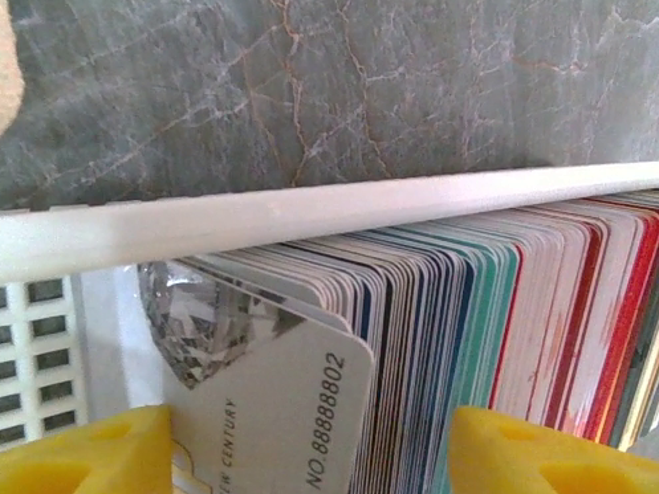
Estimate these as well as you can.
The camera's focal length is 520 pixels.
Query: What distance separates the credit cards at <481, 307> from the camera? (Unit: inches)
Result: Maybe 3.7 inches.
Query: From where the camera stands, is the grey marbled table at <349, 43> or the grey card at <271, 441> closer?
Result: The grey card, it seems.
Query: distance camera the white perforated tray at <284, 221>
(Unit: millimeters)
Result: About 78 millimeters.
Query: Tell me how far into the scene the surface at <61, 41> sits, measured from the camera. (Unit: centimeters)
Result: The camera is 8.6 centimeters from the surface at <61, 41>.
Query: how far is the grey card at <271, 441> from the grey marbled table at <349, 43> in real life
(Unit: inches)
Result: approx 3.5 inches
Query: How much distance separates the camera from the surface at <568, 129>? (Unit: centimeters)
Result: The surface at <568, 129> sits about 18.4 centimeters away.
